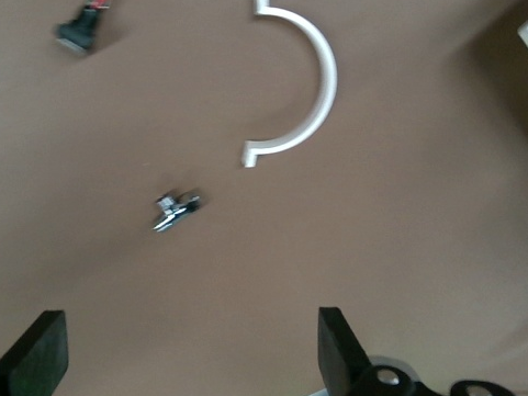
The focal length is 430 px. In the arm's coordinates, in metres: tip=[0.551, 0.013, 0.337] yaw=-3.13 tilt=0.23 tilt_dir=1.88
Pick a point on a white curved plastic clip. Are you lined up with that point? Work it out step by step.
White curved plastic clip: at (310, 125)
Spot straight below the gripper: (191, 122)
Gap right in the picture ≈ 0.136 m
Gap up in the picture ≈ -0.007 m
Picture right, in the arm's axes = (cos(yaw), sin(yaw)) = (cos(-3.13), sin(-3.13)) = (-1.000, -0.012)
Picture up, in the arm's axes = (-sin(yaw), cos(yaw)) = (0.012, -1.000)
Move = gap right * picture right + gap up * picture up = 0.136 * (-1.000, -0.012) + (-0.007) * (0.012, -1.000) = (-0.136, 0.005) m
New position = tip + move = (0.551, 0.013) + (-0.136, 0.005) = (0.415, 0.018) m
Length of the move = sqrt((-0.136)^2 + 0.005^2) = 0.136 m
Lined up (within 0.02 m)? 0.136 >= 0.02, so no
